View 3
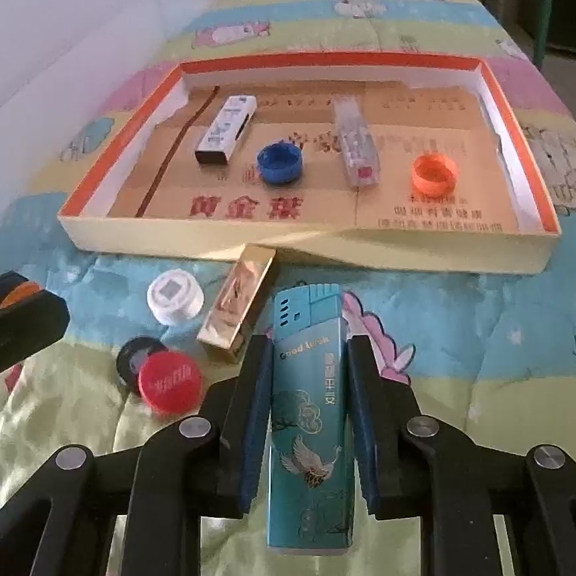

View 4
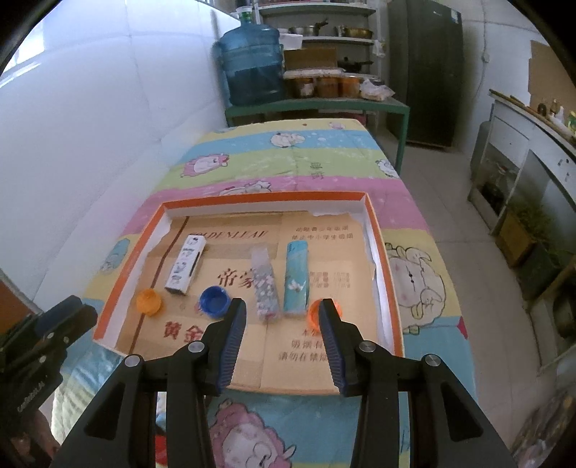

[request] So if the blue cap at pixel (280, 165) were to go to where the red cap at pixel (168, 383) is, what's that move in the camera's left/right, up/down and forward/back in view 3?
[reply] left by 4.2 cm, down by 11.4 cm, back by 11.2 cm
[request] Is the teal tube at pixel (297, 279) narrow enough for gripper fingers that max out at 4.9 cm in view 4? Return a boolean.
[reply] true
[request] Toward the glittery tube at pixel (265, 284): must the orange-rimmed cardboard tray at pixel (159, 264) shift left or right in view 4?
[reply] right
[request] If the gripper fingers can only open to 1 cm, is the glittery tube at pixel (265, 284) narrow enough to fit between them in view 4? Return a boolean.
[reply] false
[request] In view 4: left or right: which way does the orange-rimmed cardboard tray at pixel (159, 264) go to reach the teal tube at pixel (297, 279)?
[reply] right
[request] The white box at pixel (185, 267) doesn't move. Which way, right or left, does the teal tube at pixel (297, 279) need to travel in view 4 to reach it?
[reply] left
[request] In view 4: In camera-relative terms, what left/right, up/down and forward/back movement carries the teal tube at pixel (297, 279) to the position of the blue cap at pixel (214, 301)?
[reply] left by 8.2 cm, down by 2.4 cm, back by 0.0 cm
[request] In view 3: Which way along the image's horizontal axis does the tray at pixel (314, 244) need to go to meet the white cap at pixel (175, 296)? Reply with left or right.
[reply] left
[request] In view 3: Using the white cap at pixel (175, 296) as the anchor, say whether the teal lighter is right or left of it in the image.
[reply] right
